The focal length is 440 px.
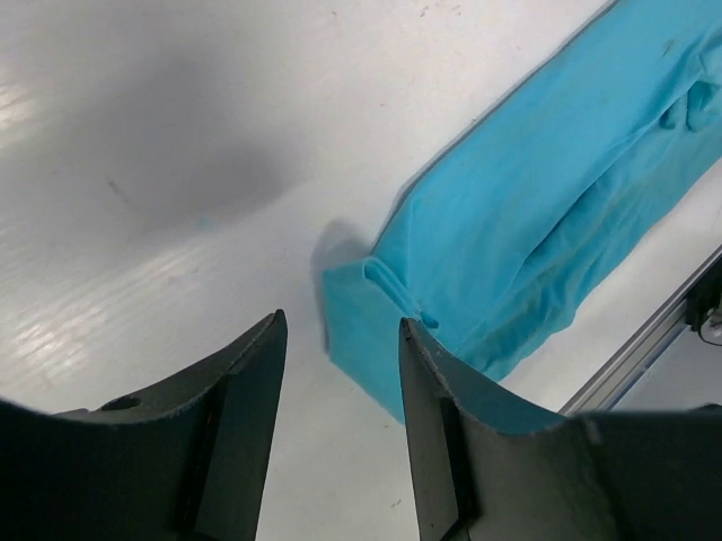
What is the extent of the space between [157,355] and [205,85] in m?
0.12

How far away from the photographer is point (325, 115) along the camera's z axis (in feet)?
0.67

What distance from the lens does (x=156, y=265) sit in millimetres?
186

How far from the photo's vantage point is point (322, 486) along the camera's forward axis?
0.951ft

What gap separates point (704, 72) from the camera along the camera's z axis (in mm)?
328

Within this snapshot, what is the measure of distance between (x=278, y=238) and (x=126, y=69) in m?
0.09

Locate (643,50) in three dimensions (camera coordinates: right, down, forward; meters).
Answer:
(0.198, -0.156, 0.304)

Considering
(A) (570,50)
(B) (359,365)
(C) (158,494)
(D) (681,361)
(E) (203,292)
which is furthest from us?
(D) (681,361)

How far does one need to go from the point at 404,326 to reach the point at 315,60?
5.05 inches

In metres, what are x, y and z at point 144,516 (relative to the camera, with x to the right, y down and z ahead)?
(-0.030, 0.034, 0.060)

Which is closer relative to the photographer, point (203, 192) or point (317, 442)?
point (203, 192)

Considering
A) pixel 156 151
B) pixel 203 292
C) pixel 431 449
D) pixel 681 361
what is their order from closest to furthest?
pixel 431 449, pixel 156 151, pixel 203 292, pixel 681 361

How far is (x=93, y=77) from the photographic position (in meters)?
0.15

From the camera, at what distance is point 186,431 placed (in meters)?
0.07

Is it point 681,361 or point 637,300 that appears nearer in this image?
point 637,300

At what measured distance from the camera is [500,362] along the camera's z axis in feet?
1.09

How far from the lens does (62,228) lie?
0.537 feet

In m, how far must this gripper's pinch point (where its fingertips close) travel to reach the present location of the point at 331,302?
0.08

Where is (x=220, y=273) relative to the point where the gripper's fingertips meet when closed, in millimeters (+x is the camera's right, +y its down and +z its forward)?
(-58, -18, 53)

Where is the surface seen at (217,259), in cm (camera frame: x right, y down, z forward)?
(-6.4, -0.6, 20.0)

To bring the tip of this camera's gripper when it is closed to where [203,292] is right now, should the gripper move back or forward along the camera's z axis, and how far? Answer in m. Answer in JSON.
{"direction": "forward", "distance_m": 0.052}

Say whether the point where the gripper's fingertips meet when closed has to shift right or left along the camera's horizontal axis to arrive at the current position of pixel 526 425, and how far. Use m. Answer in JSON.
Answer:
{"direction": "right", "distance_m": 0.030}

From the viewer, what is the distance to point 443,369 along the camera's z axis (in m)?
0.10

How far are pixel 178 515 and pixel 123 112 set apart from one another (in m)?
0.15

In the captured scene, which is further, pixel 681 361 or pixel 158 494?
pixel 681 361

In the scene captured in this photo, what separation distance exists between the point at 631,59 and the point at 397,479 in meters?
0.34

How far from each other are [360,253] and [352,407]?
103 millimetres
